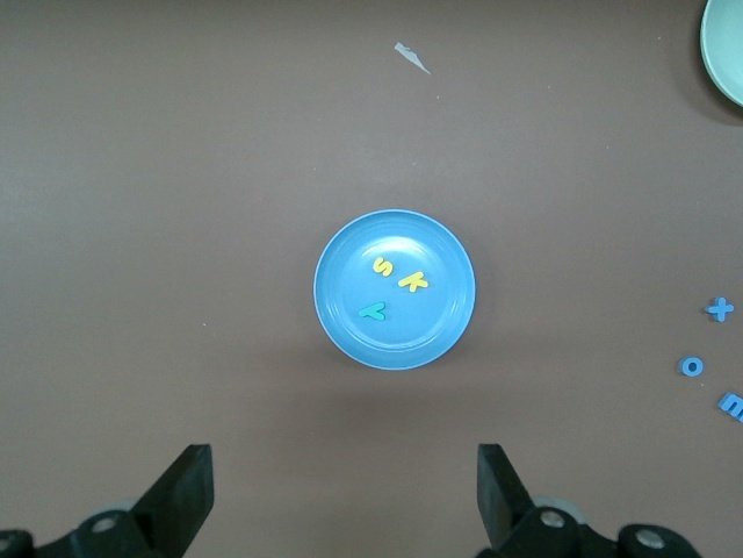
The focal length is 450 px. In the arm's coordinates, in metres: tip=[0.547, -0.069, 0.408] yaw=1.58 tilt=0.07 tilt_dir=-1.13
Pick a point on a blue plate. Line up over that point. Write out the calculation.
Blue plate: at (392, 276)
Going straight down, the gripper lands at: (388, 294)
Error right in the picture ≈ 0.005 m
Error up in the picture ≈ 0.023 m
Picture right, in the arm's axes = (cos(yaw), sin(yaw)) = (cos(1.58), sin(1.58)) = (-0.009, 1.000)
Picture up, in the arm's axes = (-sin(yaw), cos(yaw)) = (-1.000, -0.009)
Move = error right × picture right + error up × picture up = 0.005 × (-0.009, 1.000) + 0.023 × (-1.000, -0.009) = (-0.023, 0.005) m
Goal = tip + move = (0.547, -0.069) + (-0.023, 0.005) = (0.524, -0.064) m
Distance to move = √((-0.023)² + 0.005²) = 0.024 m
Lined up to begin with (within 0.02 m)? 0.024 ≥ 0.02, so no
